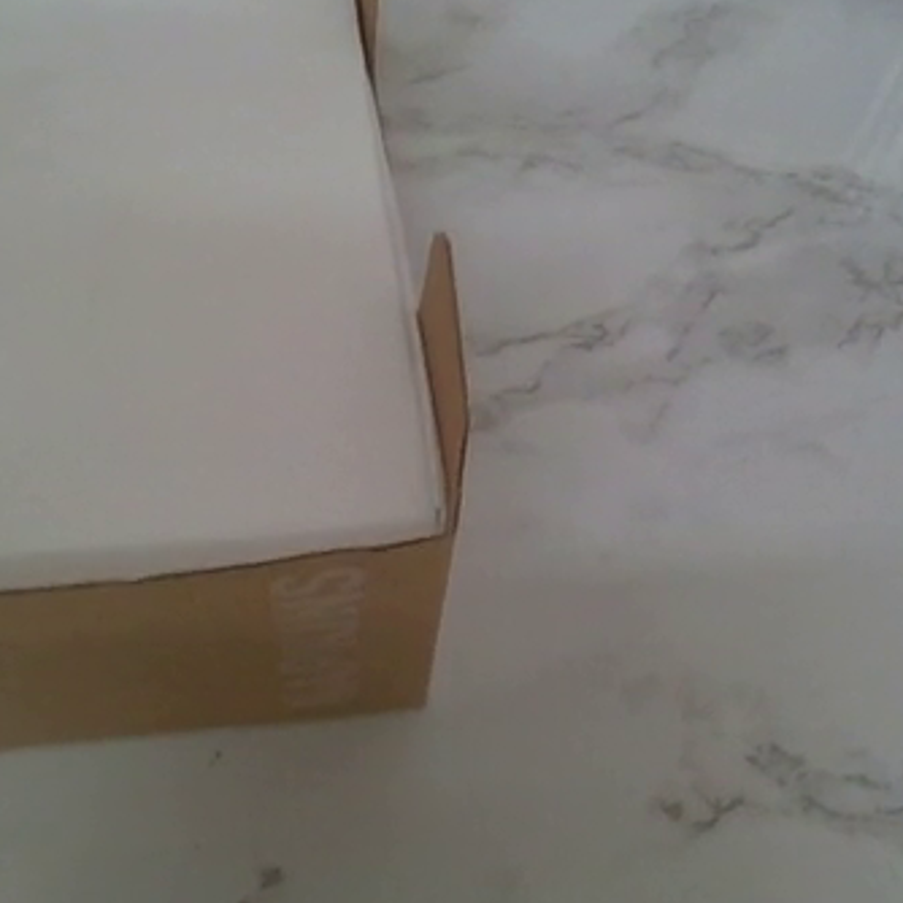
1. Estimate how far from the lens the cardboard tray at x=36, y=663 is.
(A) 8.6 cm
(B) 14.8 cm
B
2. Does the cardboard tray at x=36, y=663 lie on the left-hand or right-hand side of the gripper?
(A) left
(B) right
A
